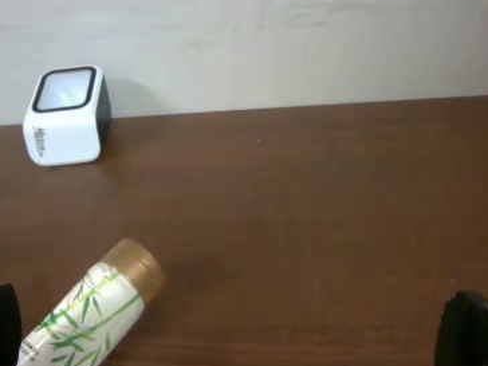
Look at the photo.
- If the two vertical halves of the frame changed places, would the tube be found to the right of the centre line?
= yes
- Would it be wrong to say the tube is in the right half of the picture?
= yes
